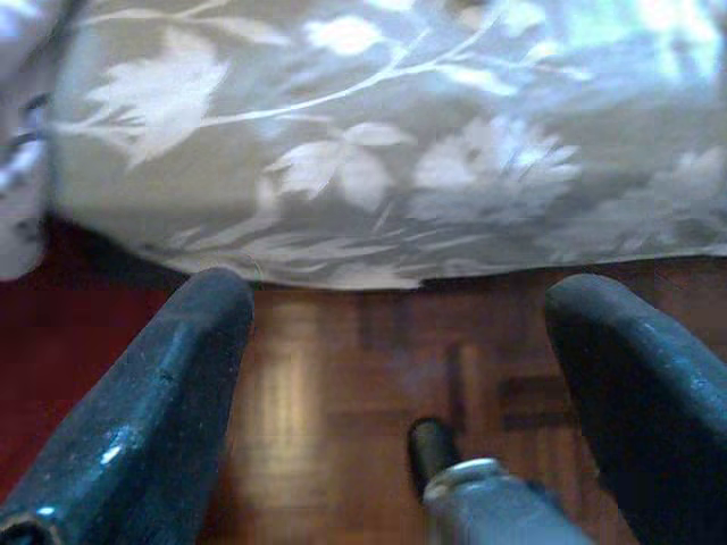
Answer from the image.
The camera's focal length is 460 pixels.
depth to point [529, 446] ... 0.651 metres
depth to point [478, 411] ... 0.658 metres
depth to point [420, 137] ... 0.284 metres
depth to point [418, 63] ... 0.275 metres
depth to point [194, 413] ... 0.067 metres
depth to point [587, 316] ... 0.085 metres
